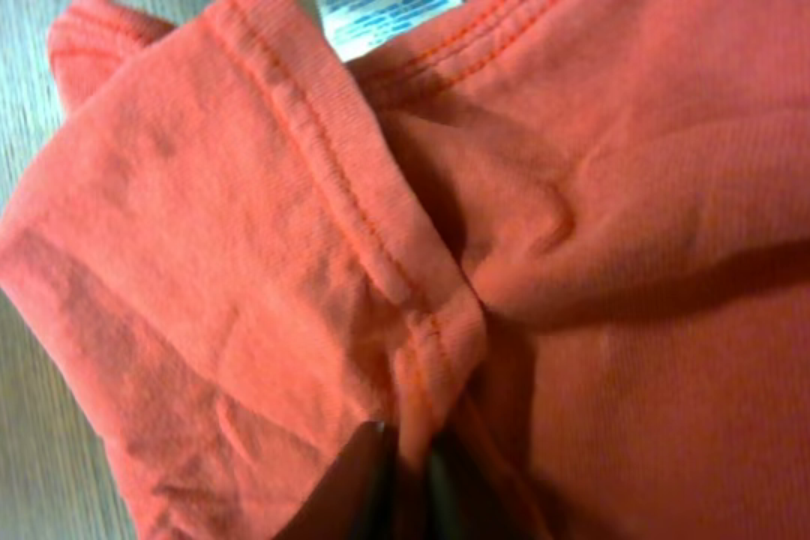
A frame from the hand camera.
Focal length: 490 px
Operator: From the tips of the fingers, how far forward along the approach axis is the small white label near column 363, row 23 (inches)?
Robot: ~2.1in.
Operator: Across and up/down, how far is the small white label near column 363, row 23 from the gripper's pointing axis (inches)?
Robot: Left 0.4in; up 3.0in.
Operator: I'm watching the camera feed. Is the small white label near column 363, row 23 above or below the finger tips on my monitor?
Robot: Above.
